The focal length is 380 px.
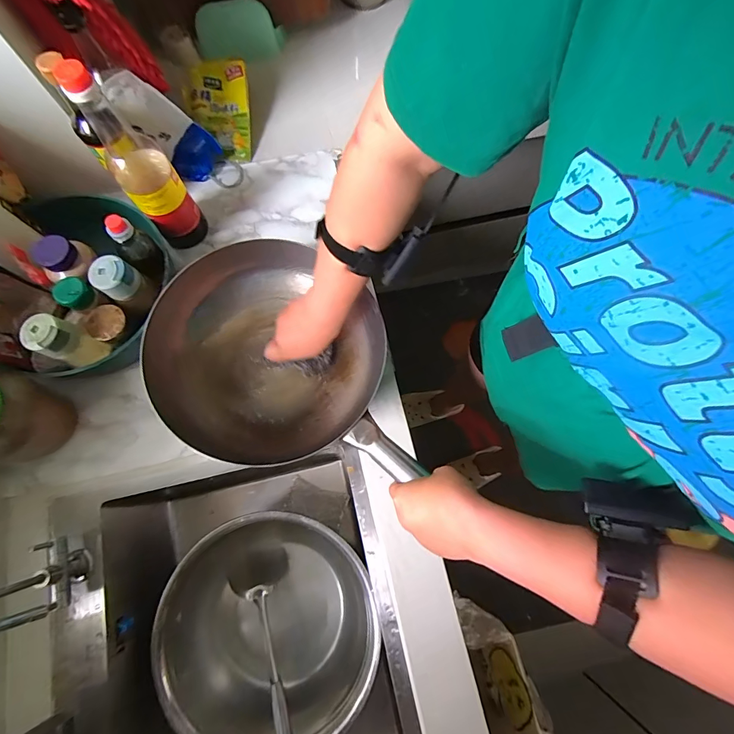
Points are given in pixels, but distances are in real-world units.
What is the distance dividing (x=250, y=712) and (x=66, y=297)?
0.615 m

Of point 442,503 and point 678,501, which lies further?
point 442,503

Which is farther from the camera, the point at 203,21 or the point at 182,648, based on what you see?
the point at 203,21

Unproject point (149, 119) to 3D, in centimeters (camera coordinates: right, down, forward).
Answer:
(-34.3, -38.9, 59.2)

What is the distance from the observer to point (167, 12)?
80.4cm

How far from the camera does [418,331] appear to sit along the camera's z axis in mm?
1467

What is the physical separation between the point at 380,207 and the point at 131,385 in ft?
1.564

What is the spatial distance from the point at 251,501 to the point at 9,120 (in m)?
0.719

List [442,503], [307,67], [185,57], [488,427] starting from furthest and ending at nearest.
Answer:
[488,427] > [307,67] > [185,57] > [442,503]

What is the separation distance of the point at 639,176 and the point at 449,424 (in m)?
1.382

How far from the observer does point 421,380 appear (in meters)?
1.312

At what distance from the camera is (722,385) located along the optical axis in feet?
0.587

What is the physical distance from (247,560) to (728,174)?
2.443 feet

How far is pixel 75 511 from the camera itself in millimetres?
568

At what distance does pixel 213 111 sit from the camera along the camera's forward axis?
0.691 meters

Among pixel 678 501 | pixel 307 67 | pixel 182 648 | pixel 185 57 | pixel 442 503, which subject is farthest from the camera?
pixel 307 67

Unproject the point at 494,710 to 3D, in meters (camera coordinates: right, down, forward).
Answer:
(0.206, 0.555, 0.634)

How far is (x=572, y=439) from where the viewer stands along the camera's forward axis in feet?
1.226

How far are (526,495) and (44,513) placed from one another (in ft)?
3.760

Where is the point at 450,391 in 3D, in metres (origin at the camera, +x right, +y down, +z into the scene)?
(0.278, 0.079, 1.288)

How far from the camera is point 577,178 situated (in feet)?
0.619

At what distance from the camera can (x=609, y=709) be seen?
869 mm

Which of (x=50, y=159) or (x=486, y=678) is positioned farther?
(x=486, y=678)
